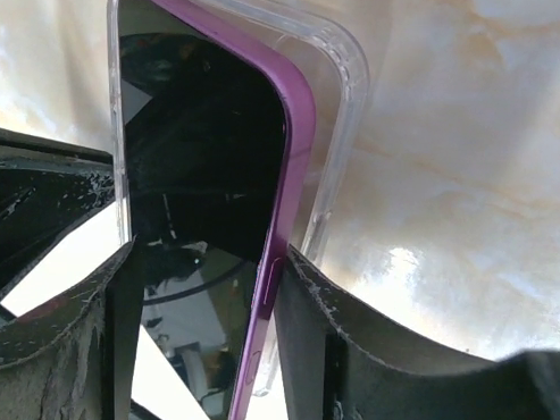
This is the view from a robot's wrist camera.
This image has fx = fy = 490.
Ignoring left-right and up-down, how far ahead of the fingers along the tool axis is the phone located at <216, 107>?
1.5 cm
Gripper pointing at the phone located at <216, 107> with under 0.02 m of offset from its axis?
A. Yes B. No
B
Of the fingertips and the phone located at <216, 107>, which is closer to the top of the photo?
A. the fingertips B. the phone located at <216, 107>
B
